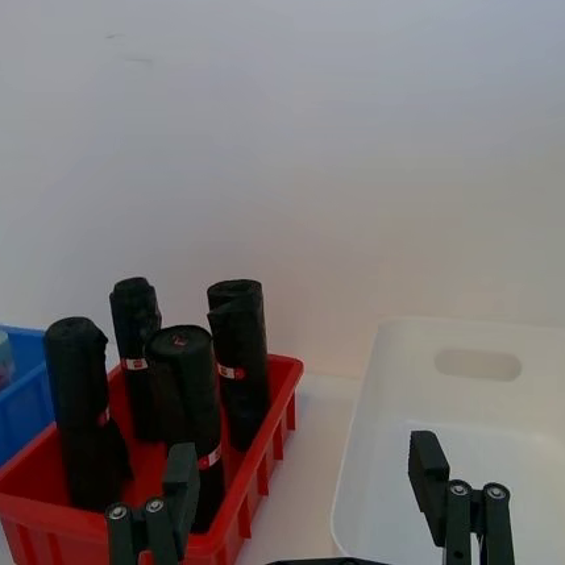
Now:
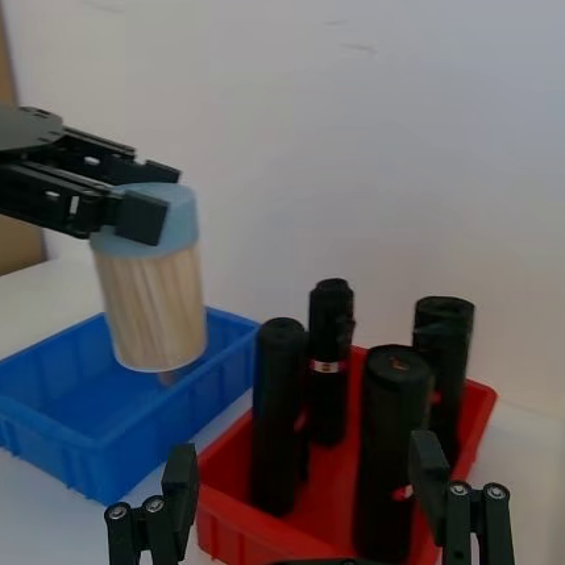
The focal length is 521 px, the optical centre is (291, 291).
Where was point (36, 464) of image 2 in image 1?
out of view
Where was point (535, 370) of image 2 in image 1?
[343, 340]
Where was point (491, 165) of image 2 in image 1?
[273, 159]
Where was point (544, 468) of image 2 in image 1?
[354, 423]
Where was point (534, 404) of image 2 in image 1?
[347, 371]
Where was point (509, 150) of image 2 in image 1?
[285, 145]
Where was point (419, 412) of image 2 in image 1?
[203, 382]
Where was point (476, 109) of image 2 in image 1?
[251, 110]
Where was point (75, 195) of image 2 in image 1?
out of view
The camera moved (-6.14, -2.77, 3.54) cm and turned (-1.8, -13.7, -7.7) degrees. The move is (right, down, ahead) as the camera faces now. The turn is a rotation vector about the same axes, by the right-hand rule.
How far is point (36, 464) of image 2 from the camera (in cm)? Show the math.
In image 1: out of view, so can't triangulate
Depth ≈ 45.8 cm
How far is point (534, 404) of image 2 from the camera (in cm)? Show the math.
In image 1: (347, 371)
Lens distortion: small
Corrected for the turn = (347, 371) rotated by (1.8, 13.7, 7.7) degrees = (467, 374)
Shift in x = 467 - 534 = -67 px
Pixels from centre = 467 - 291 = 176 px
Depth = (focal length × move right - pixels from centre × move ahead) / shift = (521 × (-6.14) - 176 × 3.54) / (-67) = (-3198.94 - 623.04) / (-67) = -3821.98 / (-67) = 57.0 cm
